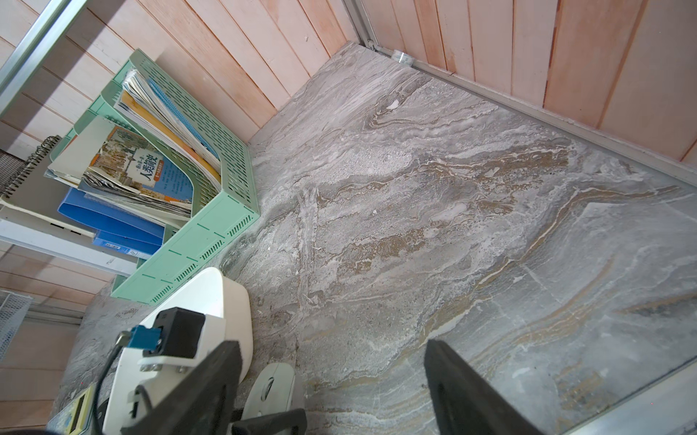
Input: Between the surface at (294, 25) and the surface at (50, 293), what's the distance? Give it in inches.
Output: A string stretched from the surface at (294, 25) to the surface at (50, 293) would measure 40in.
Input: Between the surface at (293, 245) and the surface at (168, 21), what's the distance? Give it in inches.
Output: A string stretched from the surface at (293, 245) to the surface at (168, 21) would measure 21in.
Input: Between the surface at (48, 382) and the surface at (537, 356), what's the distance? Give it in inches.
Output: A string stretched from the surface at (48, 382) to the surface at (537, 356) would measure 44in.
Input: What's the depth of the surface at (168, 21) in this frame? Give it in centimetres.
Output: The camera sees the surface at (168, 21) at a depth of 51cm.
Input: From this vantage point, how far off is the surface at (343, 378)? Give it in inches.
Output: The z-distance from the camera to the surface at (343, 378) is 10in.
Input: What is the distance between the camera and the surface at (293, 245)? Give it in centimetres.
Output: The distance from the camera to the surface at (293, 245) is 40cm.
